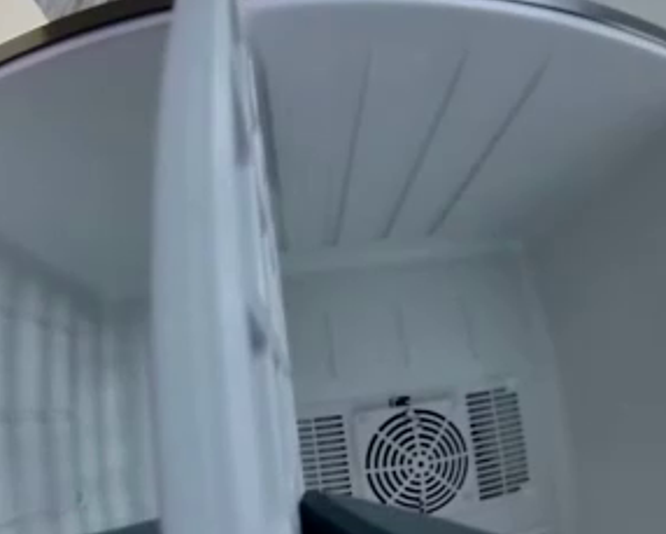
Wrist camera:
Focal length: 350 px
Along the camera's viewing axis, the surface at column 499, row 418 is 25.9 centimeters out.
Between the surface at column 592, row 360 and the surface at column 576, row 157, the one that lies farther from the camera is the surface at column 592, row 360.
The surface at column 394, row 411 lies at roughly 24.9 centimeters from the camera.
